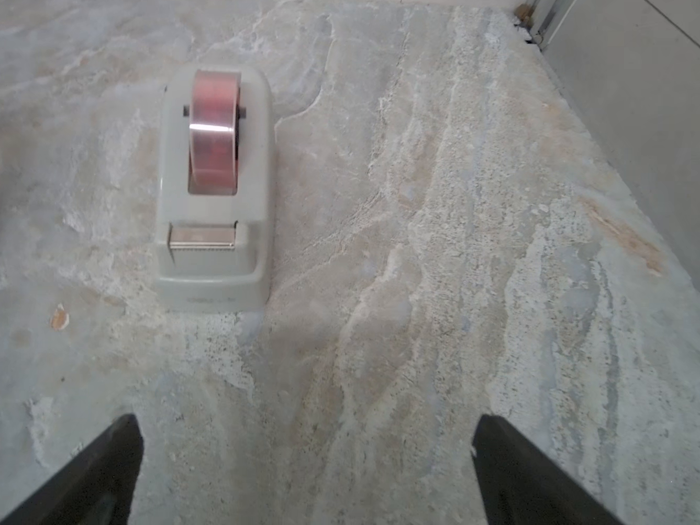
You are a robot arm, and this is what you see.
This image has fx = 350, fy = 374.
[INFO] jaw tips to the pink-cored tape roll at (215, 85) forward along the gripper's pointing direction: 110 mm.
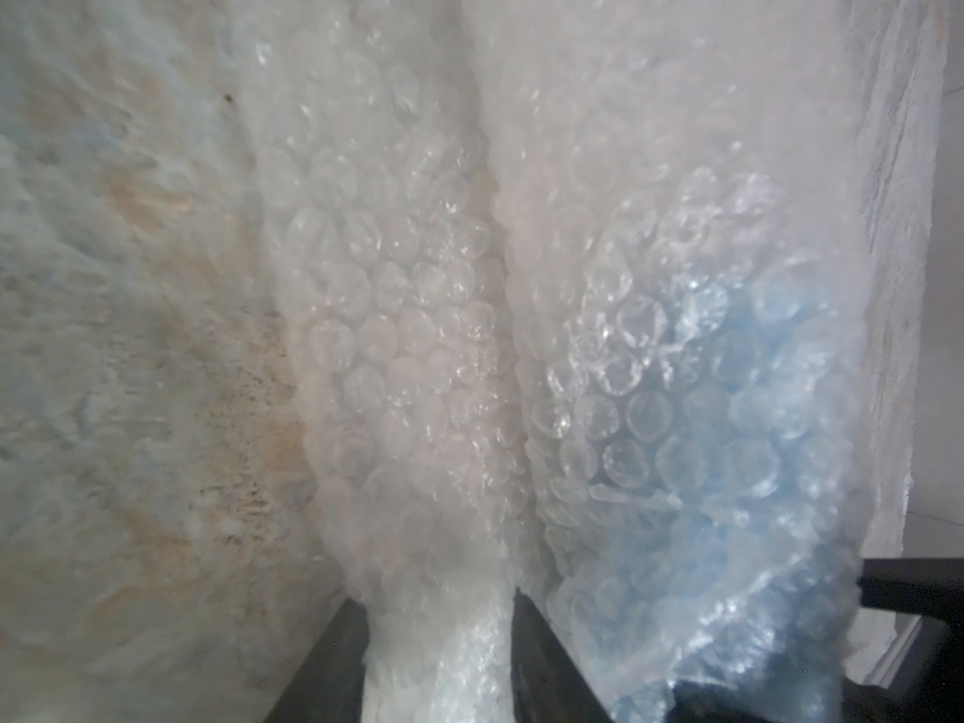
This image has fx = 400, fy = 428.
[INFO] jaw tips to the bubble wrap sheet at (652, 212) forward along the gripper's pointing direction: 15 mm.
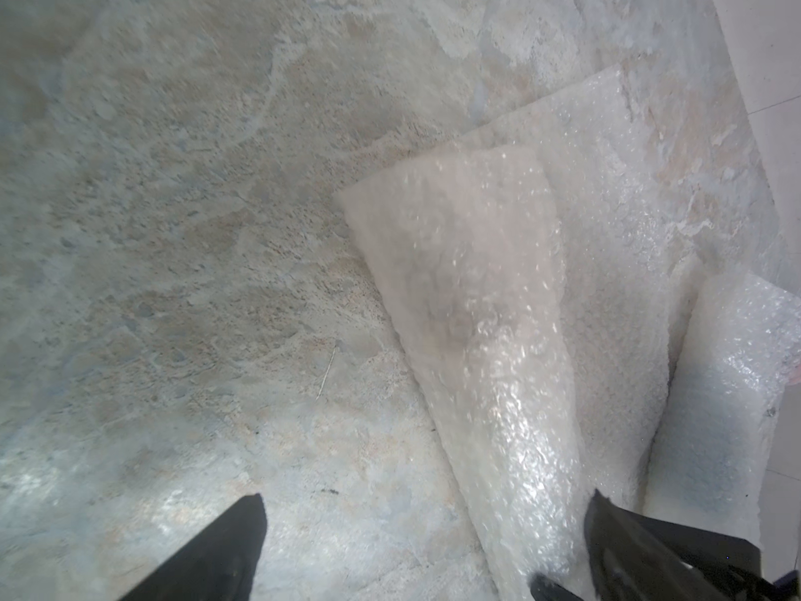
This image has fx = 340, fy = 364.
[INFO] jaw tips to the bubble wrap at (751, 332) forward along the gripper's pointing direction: 200 mm.
